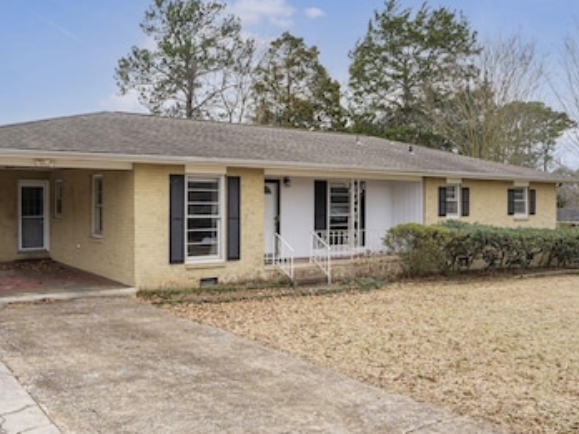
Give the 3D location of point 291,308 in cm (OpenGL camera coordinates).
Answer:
(4, -164, -1080)

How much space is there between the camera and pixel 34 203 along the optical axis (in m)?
16.0

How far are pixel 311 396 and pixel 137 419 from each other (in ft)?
5.52

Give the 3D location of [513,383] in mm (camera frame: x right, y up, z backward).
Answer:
(2338, -1739, -6386)

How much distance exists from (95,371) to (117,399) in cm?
105

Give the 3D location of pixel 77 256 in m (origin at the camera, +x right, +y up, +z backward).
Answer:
(-5.19, -0.97, -14.46)

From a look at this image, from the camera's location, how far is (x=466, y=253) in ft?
51.6

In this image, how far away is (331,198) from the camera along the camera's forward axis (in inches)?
633

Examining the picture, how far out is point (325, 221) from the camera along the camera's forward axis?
1593 cm

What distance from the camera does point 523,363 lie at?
723 cm

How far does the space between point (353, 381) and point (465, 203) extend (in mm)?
13107

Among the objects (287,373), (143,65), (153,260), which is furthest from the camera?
(143,65)

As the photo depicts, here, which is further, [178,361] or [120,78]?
[120,78]

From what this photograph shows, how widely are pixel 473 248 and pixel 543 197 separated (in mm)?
6637

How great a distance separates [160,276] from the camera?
39.1 feet

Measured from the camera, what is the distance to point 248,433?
4727mm

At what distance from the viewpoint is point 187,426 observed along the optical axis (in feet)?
15.9

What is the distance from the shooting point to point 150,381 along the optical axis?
6.09 meters

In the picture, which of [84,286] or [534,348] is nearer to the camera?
[534,348]

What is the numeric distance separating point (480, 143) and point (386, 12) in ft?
32.6

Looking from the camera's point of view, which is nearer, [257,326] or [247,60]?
[257,326]

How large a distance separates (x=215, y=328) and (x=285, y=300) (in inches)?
114

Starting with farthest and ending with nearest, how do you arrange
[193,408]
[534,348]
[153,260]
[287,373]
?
[153,260], [534,348], [287,373], [193,408]
